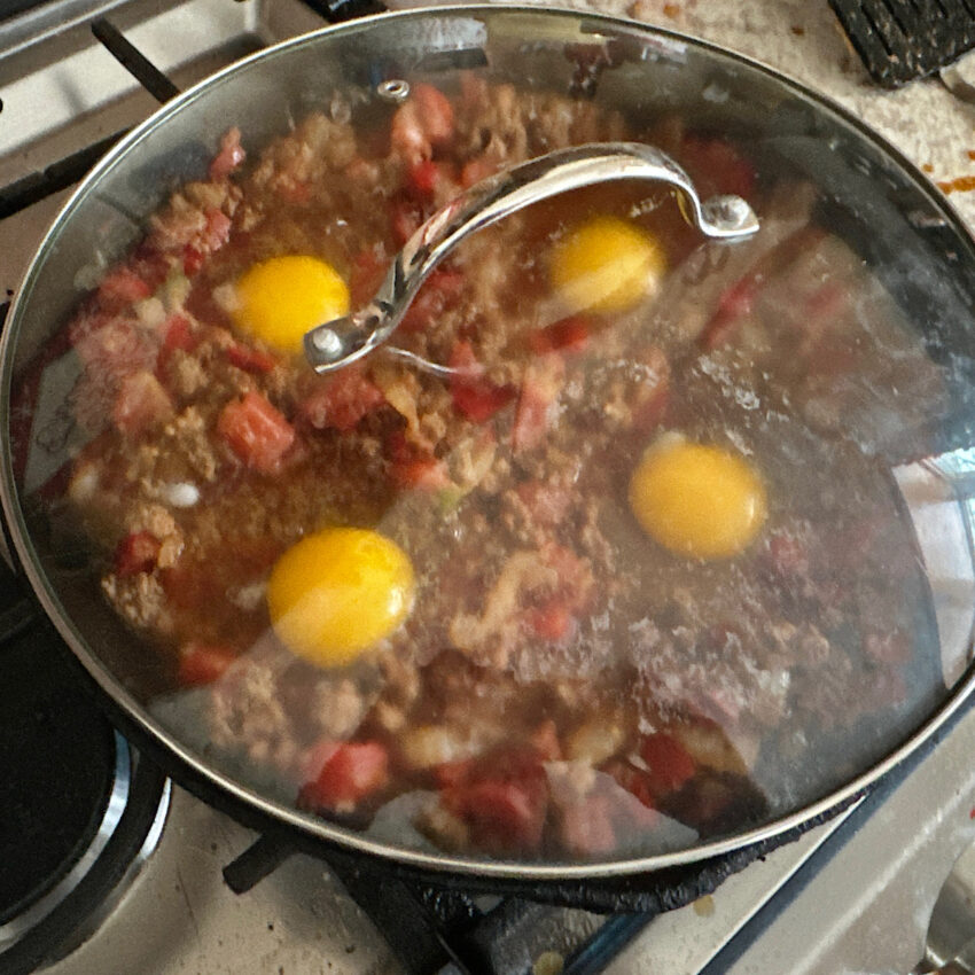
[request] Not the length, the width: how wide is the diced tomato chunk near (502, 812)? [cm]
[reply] Around 2.6 centimeters.
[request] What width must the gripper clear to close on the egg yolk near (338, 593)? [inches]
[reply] Around 1.6 inches.
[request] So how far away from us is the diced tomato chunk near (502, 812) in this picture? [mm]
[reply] Around 390 millimeters.
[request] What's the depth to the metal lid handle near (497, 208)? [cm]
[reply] Around 39.6 centimeters.
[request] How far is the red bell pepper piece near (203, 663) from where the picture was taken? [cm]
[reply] Around 40.0 centimeters.
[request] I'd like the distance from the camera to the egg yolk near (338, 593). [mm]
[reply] Around 400 millimeters.
